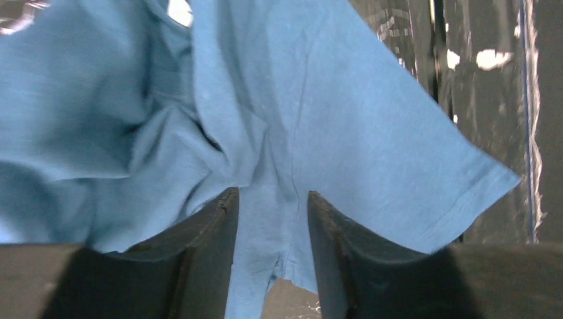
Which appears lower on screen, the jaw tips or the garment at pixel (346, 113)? The jaw tips.
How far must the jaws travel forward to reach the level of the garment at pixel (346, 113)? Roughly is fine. 9 cm.
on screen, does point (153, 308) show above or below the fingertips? Below.
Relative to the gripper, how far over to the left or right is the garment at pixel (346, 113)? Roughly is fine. Right: 6 cm.
